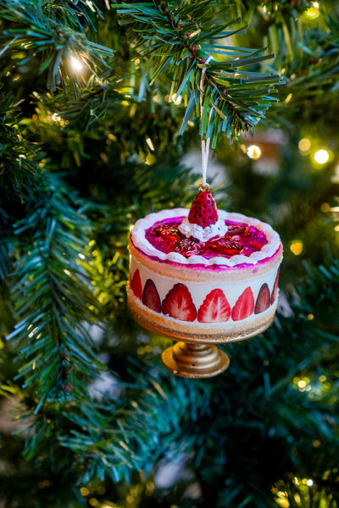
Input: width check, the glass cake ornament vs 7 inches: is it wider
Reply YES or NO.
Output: NO.
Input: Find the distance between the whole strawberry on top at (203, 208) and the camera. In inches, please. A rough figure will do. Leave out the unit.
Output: 12
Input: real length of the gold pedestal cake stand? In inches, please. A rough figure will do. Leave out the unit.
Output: 3
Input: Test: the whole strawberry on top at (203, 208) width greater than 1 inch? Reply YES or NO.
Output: NO.
